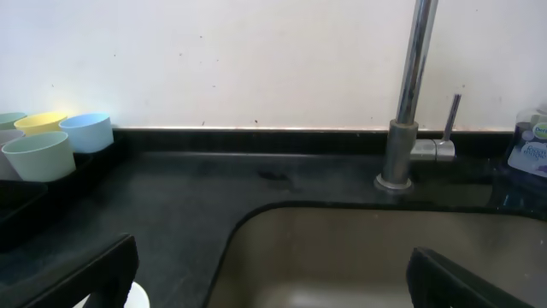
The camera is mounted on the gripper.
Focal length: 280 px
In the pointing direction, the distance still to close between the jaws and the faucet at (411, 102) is 31 centimeters.
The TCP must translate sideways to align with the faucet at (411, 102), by 17 centimeters right.
